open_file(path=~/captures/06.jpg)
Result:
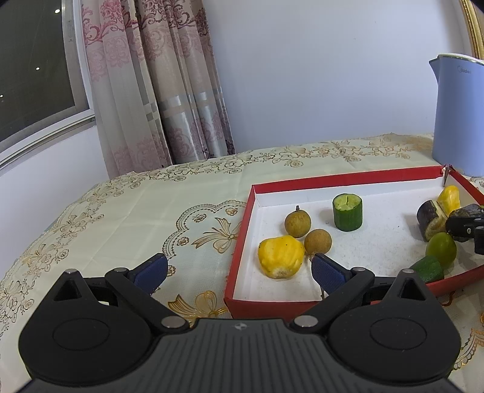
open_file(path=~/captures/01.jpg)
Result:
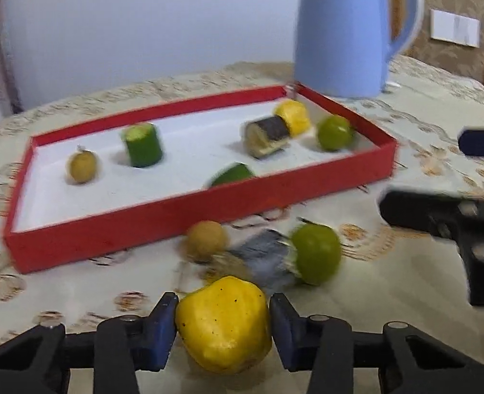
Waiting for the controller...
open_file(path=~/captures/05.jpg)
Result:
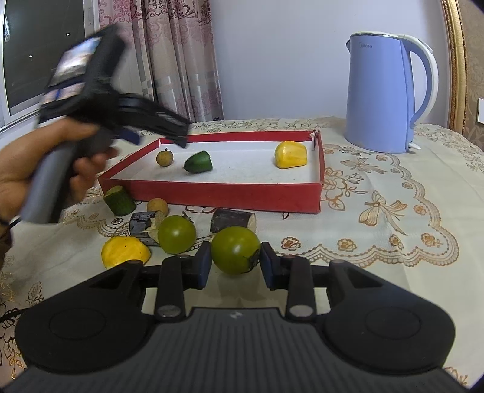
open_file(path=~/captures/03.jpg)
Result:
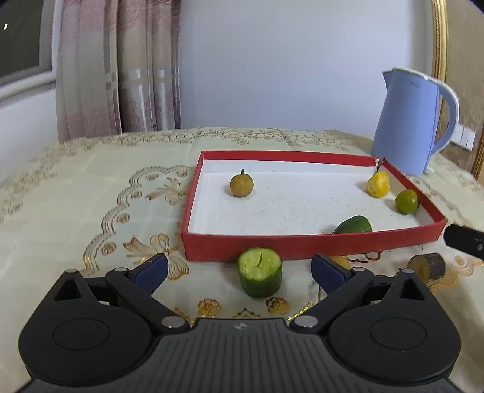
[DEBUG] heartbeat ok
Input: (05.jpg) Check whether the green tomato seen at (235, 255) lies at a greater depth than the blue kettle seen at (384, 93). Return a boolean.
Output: false
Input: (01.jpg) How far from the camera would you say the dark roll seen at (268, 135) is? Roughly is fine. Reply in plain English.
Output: Around 323 millimeters.
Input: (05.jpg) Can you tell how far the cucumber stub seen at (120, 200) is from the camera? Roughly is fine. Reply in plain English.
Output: Its depth is about 266 millimeters.
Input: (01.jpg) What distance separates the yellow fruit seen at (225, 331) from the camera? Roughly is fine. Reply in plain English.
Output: Depth: 128 millimeters.
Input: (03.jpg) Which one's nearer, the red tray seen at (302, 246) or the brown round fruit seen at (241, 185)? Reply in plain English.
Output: the red tray
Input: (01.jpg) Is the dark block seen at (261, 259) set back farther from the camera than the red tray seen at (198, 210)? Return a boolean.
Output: false
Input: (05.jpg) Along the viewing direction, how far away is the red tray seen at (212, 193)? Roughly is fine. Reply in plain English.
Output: Estimated at 248 millimeters.
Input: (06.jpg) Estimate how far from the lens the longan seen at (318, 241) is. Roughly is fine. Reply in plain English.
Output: Estimated at 207 millimeters.
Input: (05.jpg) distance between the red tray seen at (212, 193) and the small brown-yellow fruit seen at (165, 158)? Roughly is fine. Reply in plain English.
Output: roughly 175 millimeters
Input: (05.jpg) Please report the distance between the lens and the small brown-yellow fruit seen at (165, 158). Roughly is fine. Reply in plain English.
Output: 380 millimeters from the camera.
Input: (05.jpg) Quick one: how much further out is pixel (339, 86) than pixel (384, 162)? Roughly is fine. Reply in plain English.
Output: Pixel (339, 86) is farther by 616 millimeters.
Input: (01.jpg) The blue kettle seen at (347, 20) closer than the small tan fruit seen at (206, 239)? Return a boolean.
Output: false
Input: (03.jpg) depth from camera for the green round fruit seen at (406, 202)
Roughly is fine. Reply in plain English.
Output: Depth: 256 millimeters.
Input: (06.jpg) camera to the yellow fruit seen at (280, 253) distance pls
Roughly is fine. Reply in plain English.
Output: Close to 199 millimeters.
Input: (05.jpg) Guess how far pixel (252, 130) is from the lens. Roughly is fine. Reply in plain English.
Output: Its depth is about 537 millimeters.
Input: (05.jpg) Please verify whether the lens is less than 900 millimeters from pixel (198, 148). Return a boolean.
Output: true
